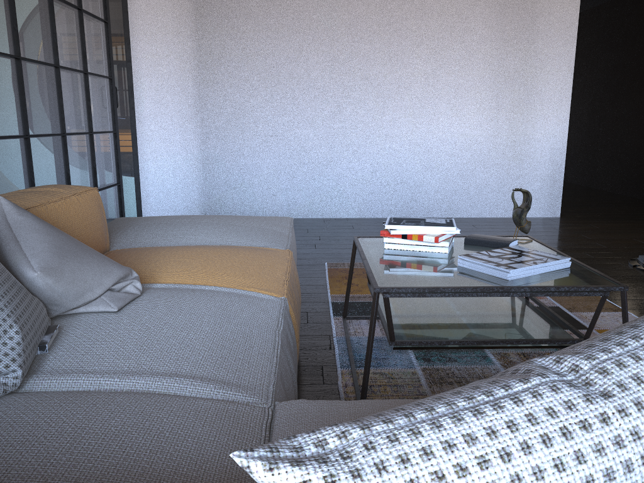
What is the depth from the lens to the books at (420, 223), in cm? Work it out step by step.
Edge pixels: (384, 224), (456, 225)
Real size across the line of sight ≈ 28.0 cm
Size in pixels = √((456 − 384)² + (225 − 224)²) = 72 px
Focal length ≈ 560 px
Depth = focal length × real size / size in pixels = 560 × 28.0 / 72 = 217.8 cm
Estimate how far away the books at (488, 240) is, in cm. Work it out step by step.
Edge pixels: (464, 239), (517, 244)
Real size across the line of sight ≈ 21.2 cm
Size in pixels = √((517 − 464)² + (244 − 239)²) = 53 px
Depth = focal length × real size / size in pixels = 560 × 21.2 / 53 = 224.0 cm
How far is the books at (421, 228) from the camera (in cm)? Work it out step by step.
Edge pixels: (384, 228), (457, 227)
Real size across the line of sight ≈ 28.5 cm
Size in pixels = √((457 − 384)² + (228 − 227)²) = 73 px
Depth = focal length × real size / size in pixels = 560 × 28.5 / 73 = 218.6 cm
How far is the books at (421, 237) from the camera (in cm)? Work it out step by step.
Edge pixels: (380, 230), (453, 235)
Real size across the line of sight ≈ 28.6 cm
Size in pixels = √((453 − 380)² + (235 − 230)²) = 73 px
Depth = focal length × real size / size in pixels = 560 × 28.6 / 73 = 219.4 cm
